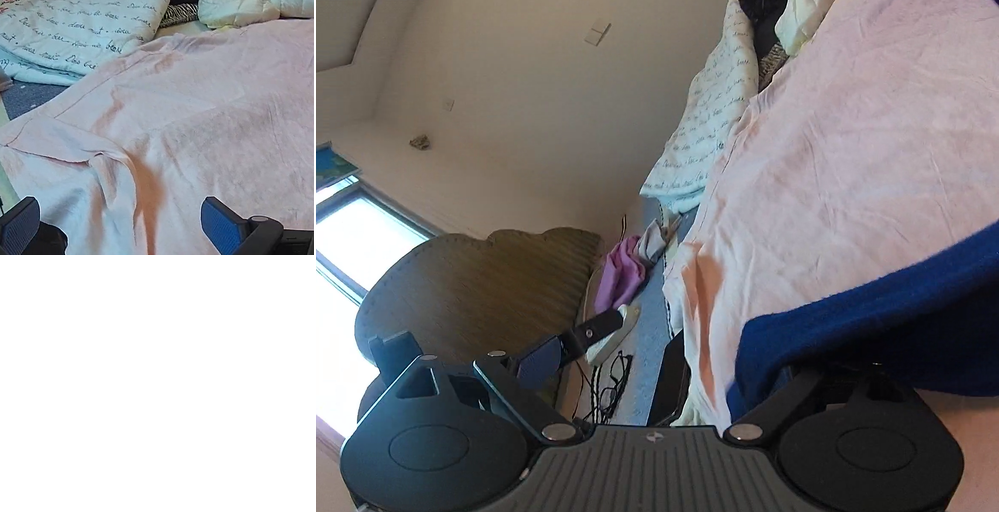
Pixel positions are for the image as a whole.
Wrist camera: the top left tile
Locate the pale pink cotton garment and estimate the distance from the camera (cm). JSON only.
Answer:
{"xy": [271, 116], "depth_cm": 38.5}

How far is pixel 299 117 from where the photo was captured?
1.271 feet

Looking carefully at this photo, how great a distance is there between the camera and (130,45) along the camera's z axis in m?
0.592

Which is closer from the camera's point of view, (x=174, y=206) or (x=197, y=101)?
(x=174, y=206)

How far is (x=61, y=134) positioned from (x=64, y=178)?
0.205ft

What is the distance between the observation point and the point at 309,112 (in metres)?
0.395

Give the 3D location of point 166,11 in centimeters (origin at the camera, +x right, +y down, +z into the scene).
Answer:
(3.0, -31.3, 81.3)

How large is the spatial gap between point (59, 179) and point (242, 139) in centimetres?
21.3

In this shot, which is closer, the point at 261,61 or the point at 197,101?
the point at 197,101

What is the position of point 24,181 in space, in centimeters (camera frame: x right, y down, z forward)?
(-15.3, 6.4, 34.0)

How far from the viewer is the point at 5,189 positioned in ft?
1.162

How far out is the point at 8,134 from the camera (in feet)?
1.328

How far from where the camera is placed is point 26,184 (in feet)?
1.100

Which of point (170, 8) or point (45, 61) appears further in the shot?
point (170, 8)

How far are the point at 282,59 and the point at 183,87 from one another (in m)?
0.205

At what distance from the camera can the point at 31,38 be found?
60.9 centimetres

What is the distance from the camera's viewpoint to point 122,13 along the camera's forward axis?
2.298 ft

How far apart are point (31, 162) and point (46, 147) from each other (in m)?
0.026
